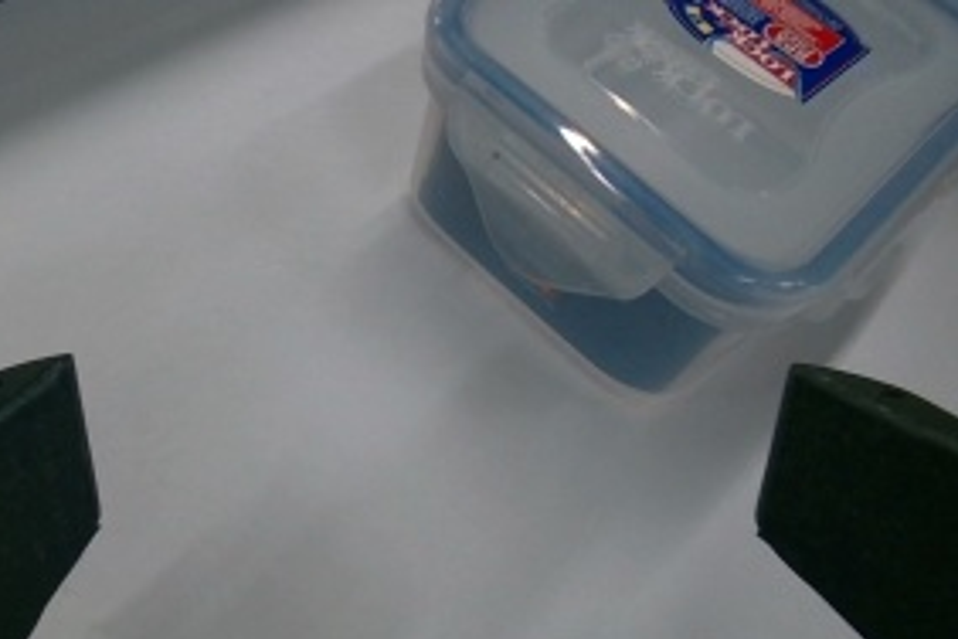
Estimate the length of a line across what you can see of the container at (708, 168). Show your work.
Actual span ≈ 10.5 cm
Opposite edges: (416, 197), (932, 197)
Span in the image = 932 - 416 = 516 px
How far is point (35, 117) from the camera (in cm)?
17.7
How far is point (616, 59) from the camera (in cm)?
13.7
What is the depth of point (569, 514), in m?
0.15
